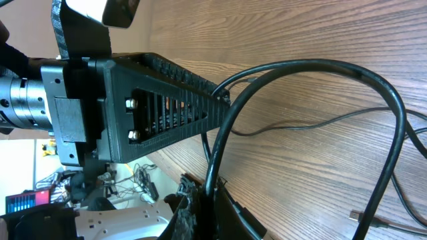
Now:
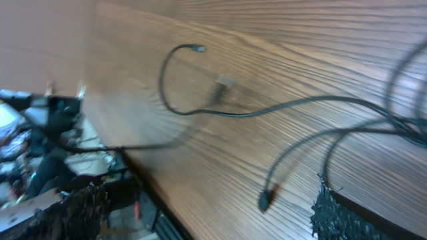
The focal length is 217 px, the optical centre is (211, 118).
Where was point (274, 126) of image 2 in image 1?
[330, 131]
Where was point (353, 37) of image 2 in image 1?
[379, 61]
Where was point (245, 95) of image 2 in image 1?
[300, 112]
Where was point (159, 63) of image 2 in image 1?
hidden
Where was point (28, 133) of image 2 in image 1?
[67, 180]
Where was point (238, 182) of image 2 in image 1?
[306, 180]
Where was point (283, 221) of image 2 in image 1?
[353, 203]
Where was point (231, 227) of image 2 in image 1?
[306, 219]
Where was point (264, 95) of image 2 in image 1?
[317, 110]
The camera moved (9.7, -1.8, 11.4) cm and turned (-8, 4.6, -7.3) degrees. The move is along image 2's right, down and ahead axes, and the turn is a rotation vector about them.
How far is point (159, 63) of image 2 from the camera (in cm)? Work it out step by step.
Same point in image 1: hidden, so can't triangulate
Depth ≈ 48.5 cm
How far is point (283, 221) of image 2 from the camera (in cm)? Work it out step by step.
Same point in image 1: (353, 203)
Lens distortion: small
Without the rotation = (353, 203) rotated by (8, -4.6, 7.3) degrees = (315, 181)
Disparity in y = 181 - 221 = -40 px
Pixels from centre = 181 - 118 = 63 px
Depth = (focal length * move down - pixels from centre * move ahead) / disparity = (217 * (-1.8) - 63 * 11.4) / (-40) = (-390.6 - 718.2) / (-40) = -1108.8 / (-40) = 27.7 cm
